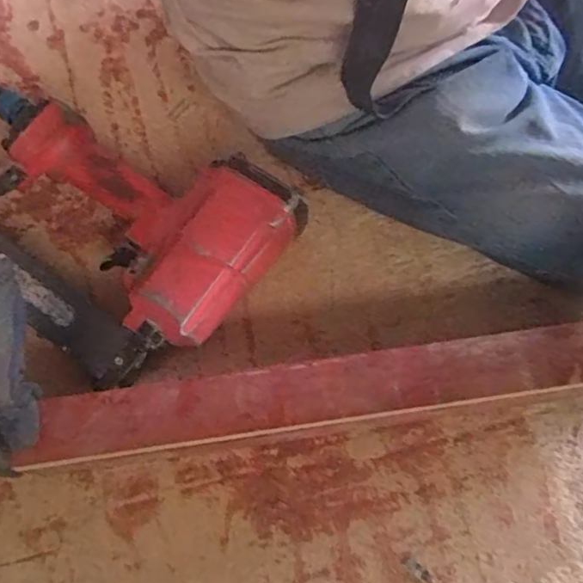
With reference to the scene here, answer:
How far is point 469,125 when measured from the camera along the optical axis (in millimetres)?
435

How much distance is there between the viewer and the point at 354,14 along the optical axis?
1.295 feet

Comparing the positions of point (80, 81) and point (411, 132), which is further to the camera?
point (80, 81)

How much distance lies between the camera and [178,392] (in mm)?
407

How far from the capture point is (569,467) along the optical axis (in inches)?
18.47

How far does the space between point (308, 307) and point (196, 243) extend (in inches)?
4.83

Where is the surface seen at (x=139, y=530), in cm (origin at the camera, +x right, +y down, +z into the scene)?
(-12.0, 18.9, 42.4)

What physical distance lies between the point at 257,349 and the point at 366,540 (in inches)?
7.01

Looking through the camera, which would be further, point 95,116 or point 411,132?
point 95,116

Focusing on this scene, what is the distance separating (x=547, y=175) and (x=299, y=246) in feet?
0.692

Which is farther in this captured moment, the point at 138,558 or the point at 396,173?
the point at 396,173

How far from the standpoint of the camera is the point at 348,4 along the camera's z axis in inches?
15.47

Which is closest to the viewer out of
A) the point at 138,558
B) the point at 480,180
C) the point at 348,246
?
the point at 138,558

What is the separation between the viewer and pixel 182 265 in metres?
0.432

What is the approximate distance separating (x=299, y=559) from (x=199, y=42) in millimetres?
403

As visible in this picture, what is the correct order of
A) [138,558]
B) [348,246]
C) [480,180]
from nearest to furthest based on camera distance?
[138,558] → [480,180] → [348,246]

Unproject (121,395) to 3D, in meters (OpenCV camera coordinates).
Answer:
(-0.128, 0.079, 0.407)

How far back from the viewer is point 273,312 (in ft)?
1.640

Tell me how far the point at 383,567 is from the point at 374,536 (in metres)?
0.023

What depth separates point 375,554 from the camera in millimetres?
430

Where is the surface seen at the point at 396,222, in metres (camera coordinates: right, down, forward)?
(0.097, -0.063, 0.537)

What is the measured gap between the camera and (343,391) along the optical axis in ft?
1.356

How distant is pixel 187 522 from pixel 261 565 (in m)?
0.067
